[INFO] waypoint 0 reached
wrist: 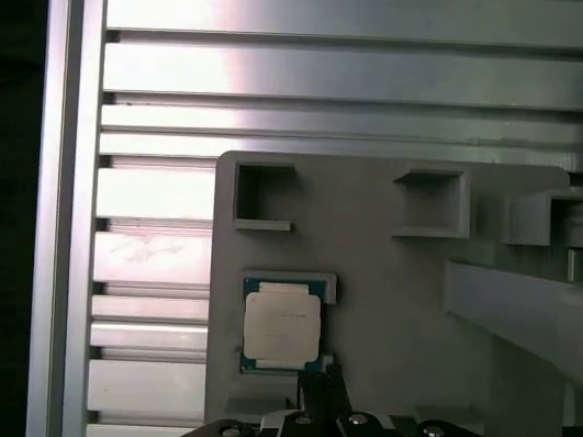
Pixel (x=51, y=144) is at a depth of 10.8 inches.
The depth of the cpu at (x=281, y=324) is 9.8 inches.
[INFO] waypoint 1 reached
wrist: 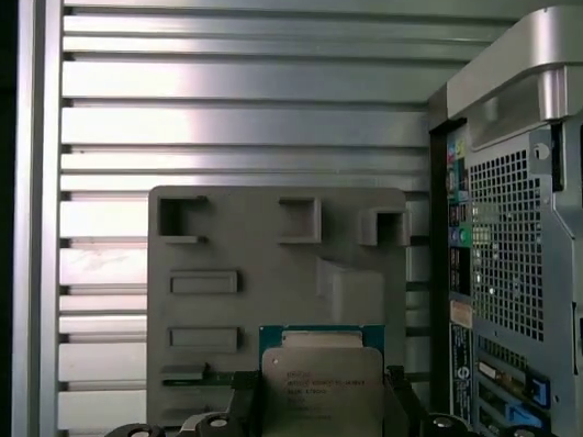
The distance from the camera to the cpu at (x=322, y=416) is 5.9 inches.
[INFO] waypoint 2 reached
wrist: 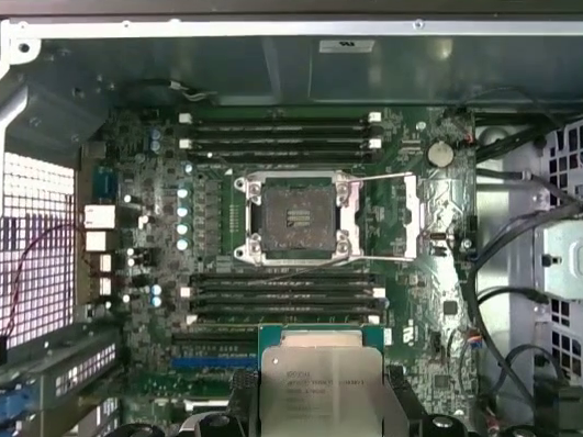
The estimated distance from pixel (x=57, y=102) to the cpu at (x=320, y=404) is 8.7 inches.
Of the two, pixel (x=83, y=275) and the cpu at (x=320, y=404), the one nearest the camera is the cpu at (x=320, y=404).
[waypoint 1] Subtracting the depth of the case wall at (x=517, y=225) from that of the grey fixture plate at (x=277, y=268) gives 4.1 inches.
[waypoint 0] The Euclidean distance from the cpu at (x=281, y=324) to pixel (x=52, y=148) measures 7.1 inches.
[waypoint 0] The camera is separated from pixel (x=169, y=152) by 10.8 inches.
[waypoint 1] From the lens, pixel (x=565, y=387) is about 8.6 inches away.
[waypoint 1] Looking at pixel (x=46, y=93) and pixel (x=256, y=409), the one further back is pixel (x=46, y=93).
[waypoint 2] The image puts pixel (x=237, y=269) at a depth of 13.8 inches.
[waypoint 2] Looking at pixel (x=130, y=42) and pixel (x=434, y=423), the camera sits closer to pixel (x=434, y=423).
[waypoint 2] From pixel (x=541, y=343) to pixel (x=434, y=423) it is 11.9 inches.
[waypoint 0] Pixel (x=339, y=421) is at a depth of 4.4 inches.
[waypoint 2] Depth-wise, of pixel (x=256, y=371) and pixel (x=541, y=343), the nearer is pixel (x=256, y=371).
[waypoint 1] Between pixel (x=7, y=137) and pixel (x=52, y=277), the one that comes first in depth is pixel (x=52, y=277).
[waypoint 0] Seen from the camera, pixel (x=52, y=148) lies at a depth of 10.8 inches.
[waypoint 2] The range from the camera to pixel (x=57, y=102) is 9.9 inches.
